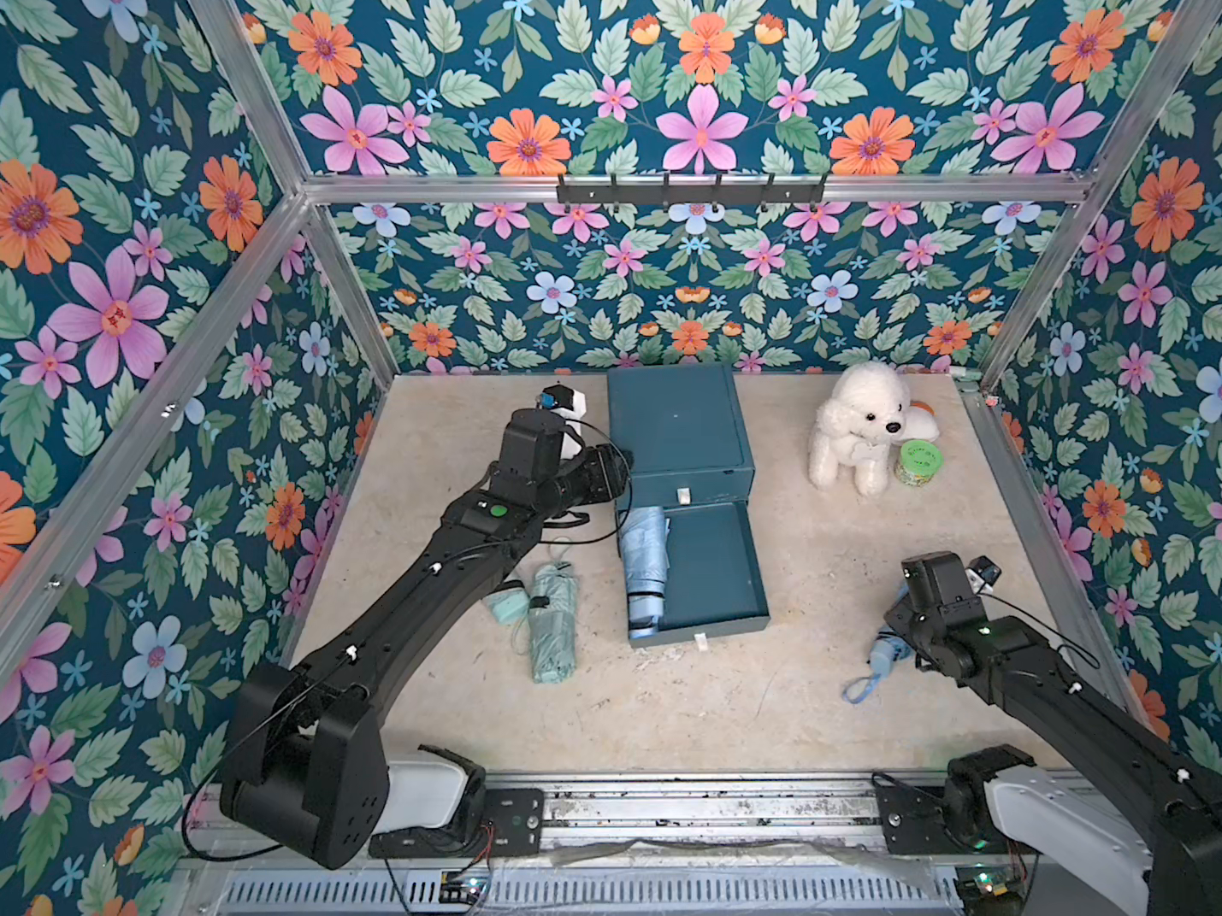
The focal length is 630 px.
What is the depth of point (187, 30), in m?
0.748
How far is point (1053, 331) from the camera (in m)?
1.075
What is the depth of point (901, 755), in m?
0.804
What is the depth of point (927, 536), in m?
1.001
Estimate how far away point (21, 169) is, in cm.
56.3
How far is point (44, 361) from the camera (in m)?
0.581
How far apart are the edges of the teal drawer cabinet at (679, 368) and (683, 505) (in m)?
0.210
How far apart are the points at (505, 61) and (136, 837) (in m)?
1.007
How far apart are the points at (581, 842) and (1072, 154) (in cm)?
115.8
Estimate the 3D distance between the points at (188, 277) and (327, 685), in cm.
59.3
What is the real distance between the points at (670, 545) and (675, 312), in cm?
46.7
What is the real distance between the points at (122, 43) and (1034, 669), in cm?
110.9
